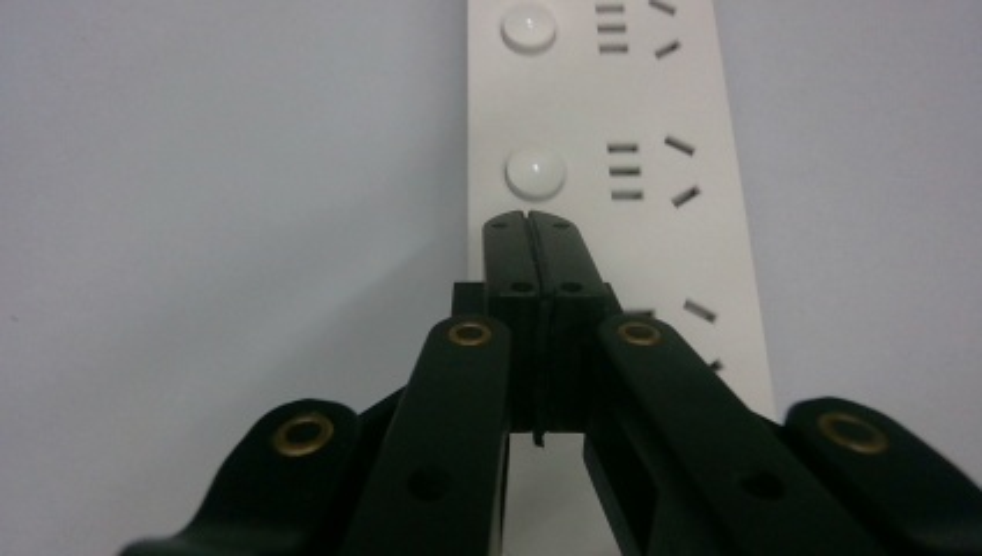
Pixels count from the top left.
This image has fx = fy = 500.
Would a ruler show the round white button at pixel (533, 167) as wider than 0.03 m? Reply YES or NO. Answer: NO
